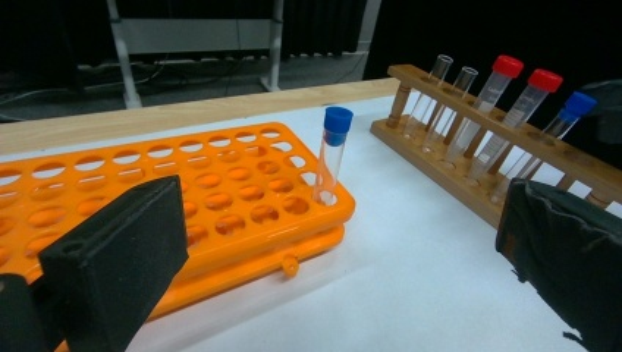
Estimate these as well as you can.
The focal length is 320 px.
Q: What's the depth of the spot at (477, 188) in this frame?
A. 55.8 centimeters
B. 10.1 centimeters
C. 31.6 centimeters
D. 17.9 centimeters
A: C
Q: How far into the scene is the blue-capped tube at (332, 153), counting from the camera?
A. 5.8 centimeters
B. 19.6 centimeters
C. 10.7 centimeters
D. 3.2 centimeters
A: B
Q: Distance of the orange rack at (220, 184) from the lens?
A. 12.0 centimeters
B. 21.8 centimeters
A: B
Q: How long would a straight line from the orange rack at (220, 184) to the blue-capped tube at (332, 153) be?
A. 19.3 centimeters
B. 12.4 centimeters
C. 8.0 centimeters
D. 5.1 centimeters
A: C
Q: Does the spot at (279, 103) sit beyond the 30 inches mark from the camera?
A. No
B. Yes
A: A
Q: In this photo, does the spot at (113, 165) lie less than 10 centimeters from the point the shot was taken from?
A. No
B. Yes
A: A
